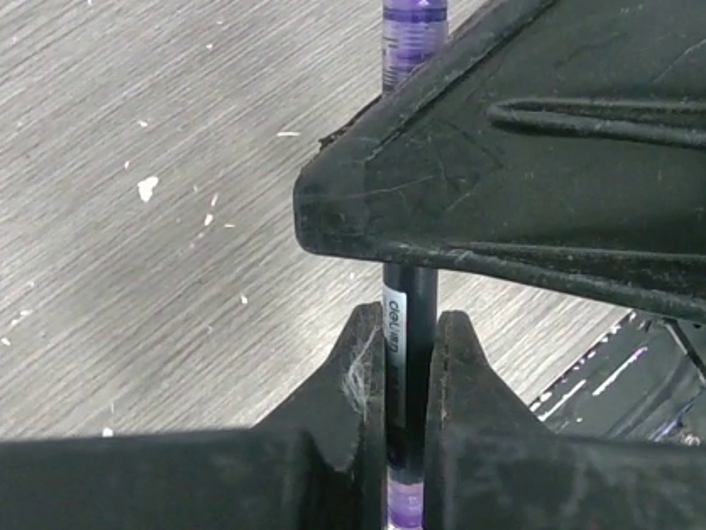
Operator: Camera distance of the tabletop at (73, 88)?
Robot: 28.3 cm
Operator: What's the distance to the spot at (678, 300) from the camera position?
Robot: 8.5 cm
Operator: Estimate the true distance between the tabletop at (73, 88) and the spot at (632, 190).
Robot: 25.7 cm
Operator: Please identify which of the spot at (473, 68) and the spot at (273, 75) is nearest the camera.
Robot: the spot at (473, 68)
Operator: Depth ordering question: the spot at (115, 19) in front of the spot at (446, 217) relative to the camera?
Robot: no
